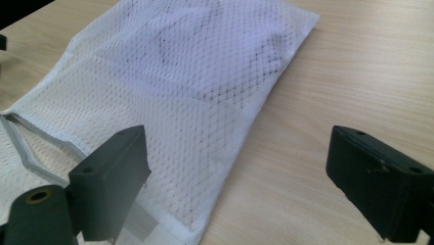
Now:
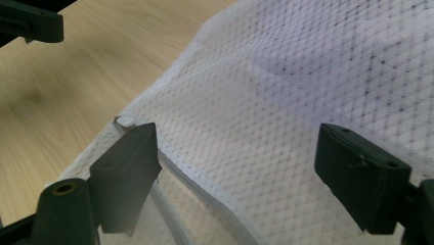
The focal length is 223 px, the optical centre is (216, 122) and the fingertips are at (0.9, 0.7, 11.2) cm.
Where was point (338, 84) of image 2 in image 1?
[156, 61]
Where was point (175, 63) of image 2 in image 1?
[53, 69]
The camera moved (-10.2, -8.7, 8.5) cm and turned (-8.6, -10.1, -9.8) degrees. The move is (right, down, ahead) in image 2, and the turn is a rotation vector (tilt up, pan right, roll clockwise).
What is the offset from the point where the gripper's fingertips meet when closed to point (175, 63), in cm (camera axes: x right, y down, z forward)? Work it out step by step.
In image 1: (53, 69)
Lens distortion: small
Without the rotation = (53, 69) rotated by (8.6, 10.1, 9.8) degrees = (113, 17)
Shift in x = 113 - 175 = -62 px
Pixels from centre = 113 - 216 = -103 px
Depth = (focal length * move right - pixels from centre * move ahead) / shift = (223 * (-10.2) - (-103) * 8.5) / (-62) = (-2274.6 - (-875.5)) / (-62) = -1399.1 / (-62) = 22.6 cm
Right of the camera = (x - centre x) * depth / focal length = (175 - 216) * 22.6 / 223 = -4.2 cm
Down from the camera = (y - centre y) * depth / focal length = (63 - 122) * 22.6 / 223 = -6.0 cm
Offset = (right, down, depth) - fingertips = (-4.2, -6.0, 22.6) - (0.9, 0.7, 11.2) = (-5.1, -6.7, 11.4) cm
Would the fingertips close on that exact spot? no
